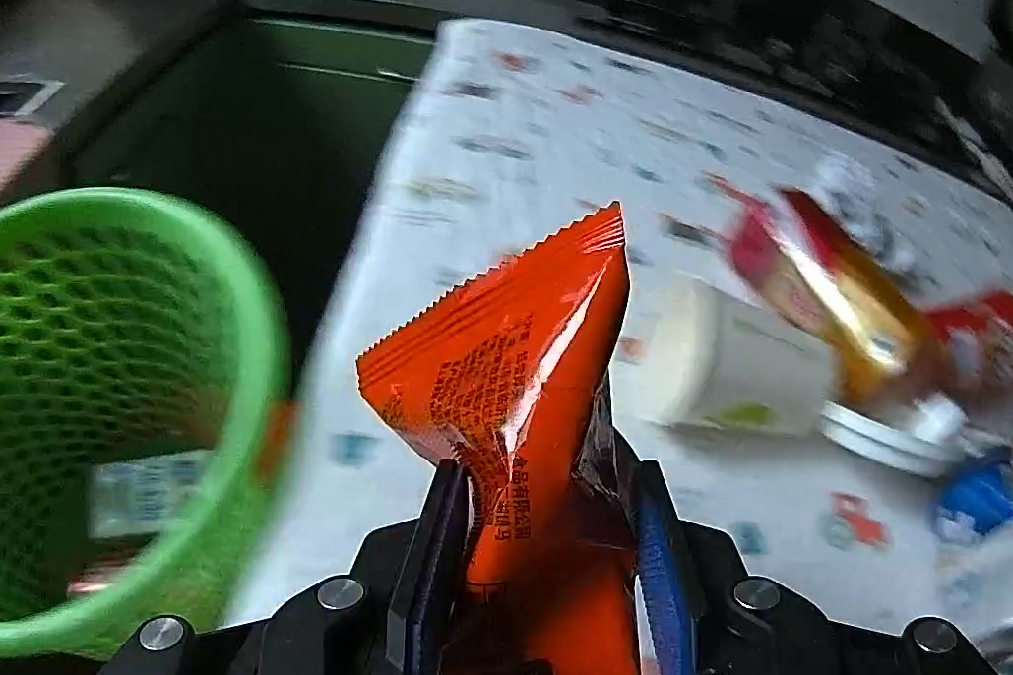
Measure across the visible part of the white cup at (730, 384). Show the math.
True size ≈ 6.3 cm
Opposite edges: (710, 430), (765, 308)
Size in the image = √((765 − 710)² + (430 − 308)²) = 134 px
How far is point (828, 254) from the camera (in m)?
0.316
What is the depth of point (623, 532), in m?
0.103
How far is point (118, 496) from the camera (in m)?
0.355
